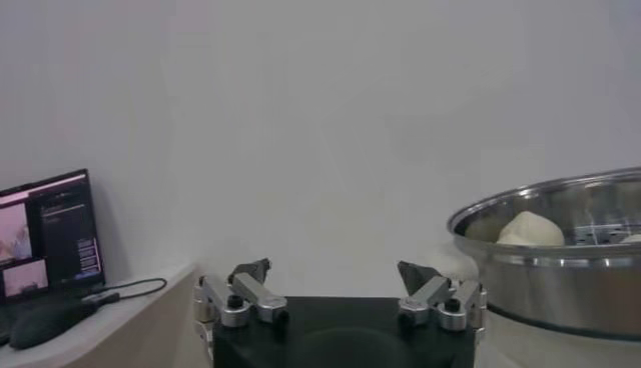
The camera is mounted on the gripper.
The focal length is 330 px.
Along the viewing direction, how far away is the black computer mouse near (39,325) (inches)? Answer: 18 inches
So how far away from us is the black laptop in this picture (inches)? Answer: 28 inches
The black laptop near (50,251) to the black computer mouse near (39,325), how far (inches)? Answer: 13 inches
